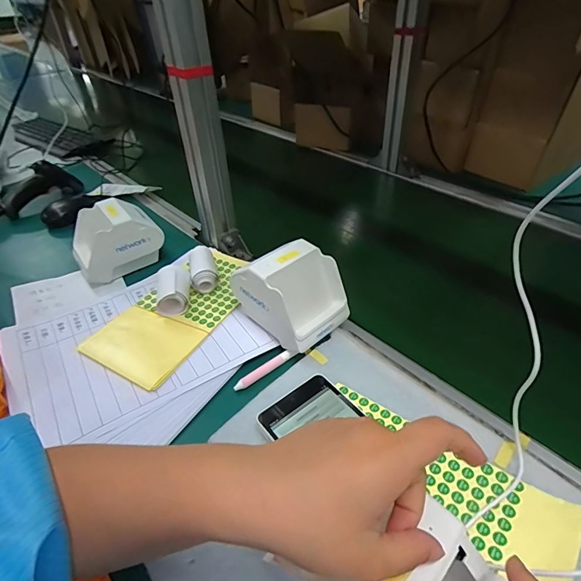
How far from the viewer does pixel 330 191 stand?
2.966 ft

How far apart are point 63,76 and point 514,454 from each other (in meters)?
2.195

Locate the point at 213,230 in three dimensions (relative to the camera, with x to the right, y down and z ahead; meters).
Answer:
(-0.120, -0.094, 0.613)

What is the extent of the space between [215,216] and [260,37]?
730 millimetres

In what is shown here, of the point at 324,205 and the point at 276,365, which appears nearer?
the point at 276,365

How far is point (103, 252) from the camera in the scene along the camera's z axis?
21.71 inches

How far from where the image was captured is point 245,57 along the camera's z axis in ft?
3.883

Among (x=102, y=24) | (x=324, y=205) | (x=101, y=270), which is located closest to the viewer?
(x=101, y=270)

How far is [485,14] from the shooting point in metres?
0.606

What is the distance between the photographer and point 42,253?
26.50 inches

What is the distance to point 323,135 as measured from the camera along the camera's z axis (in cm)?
94.7

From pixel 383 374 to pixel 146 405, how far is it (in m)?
0.252

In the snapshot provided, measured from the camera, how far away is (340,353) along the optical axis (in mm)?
454

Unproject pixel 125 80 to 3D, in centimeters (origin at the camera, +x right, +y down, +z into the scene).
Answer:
(-69.0, -87.6, 164.1)

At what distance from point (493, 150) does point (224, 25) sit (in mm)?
735

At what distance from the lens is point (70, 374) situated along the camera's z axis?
0.445 m

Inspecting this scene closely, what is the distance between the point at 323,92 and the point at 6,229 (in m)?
0.728

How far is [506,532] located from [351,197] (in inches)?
28.37

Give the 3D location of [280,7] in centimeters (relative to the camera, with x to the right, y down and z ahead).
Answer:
(-1.9, -56.6, 78.6)

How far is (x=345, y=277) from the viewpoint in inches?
29.75

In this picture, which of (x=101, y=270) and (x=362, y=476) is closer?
(x=362, y=476)

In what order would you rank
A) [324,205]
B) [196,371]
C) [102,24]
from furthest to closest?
[102,24]
[324,205]
[196,371]
